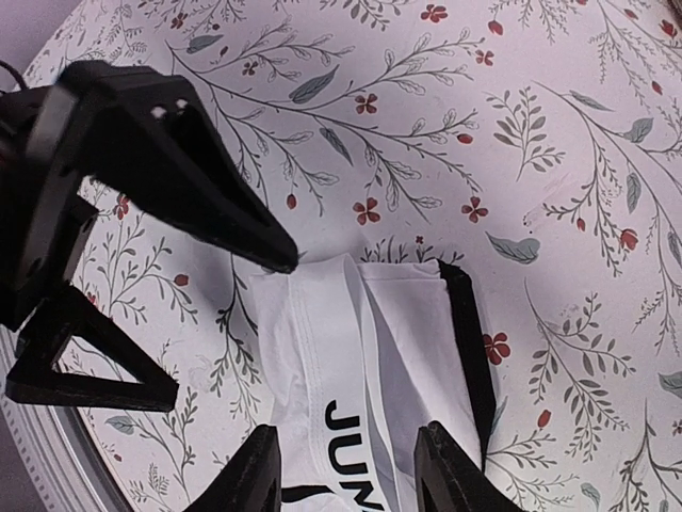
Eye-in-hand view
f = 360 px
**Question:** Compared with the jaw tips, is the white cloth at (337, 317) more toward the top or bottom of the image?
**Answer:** top

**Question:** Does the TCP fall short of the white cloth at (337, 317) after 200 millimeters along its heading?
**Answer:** no

